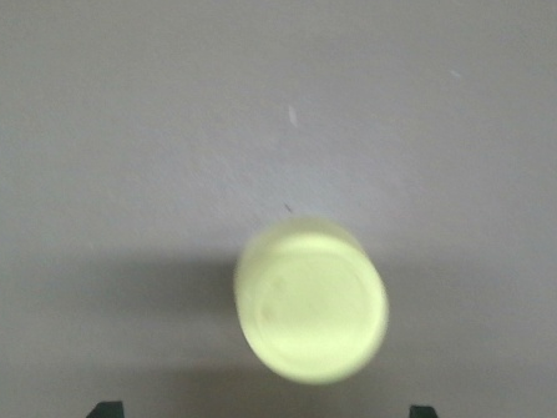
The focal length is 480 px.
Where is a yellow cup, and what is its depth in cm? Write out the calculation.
Location: (309, 293)
Endpoints: (244, 334), (374, 268)
Apparent span = √((374 - 244)² + (334 - 268)²) = 146 px
Actual span ≈ 5.6 cm
Distance from the camera = focal length × actual span / apparent span = 480 × 5.6 / 146 = 18.4 cm
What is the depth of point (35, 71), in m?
0.26
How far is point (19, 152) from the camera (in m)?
0.26
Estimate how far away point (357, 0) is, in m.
0.27
